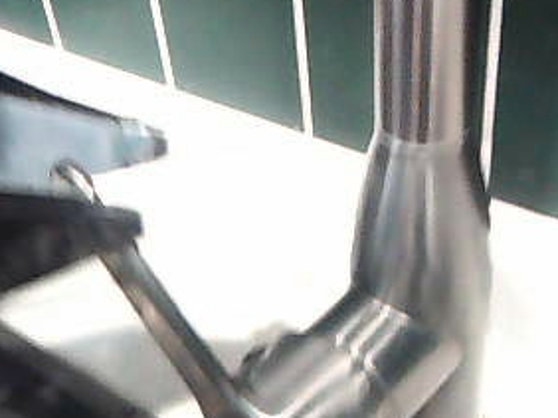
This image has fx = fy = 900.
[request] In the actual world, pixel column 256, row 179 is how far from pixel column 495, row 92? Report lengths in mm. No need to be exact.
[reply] 123mm
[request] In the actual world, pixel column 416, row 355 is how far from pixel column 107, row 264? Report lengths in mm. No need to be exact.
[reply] 89mm
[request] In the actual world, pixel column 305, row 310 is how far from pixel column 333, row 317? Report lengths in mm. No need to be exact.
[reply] 127mm
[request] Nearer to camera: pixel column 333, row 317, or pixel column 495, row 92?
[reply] pixel column 333, row 317
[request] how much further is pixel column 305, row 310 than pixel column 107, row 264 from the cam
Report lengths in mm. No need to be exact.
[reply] 148mm
